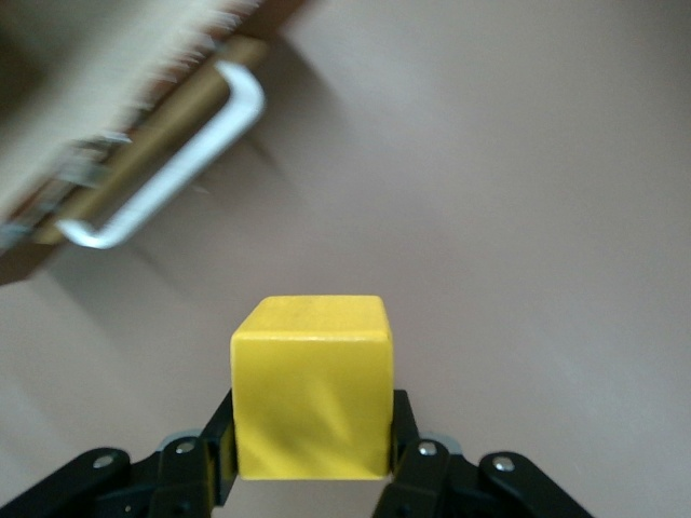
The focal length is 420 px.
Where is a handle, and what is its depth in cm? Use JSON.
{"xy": [174, 162], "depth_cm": 29.3}
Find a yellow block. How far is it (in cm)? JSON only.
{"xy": [311, 382], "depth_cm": 13.2}
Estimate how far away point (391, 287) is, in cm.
44.8
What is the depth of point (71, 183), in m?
0.28
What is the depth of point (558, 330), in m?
0.45
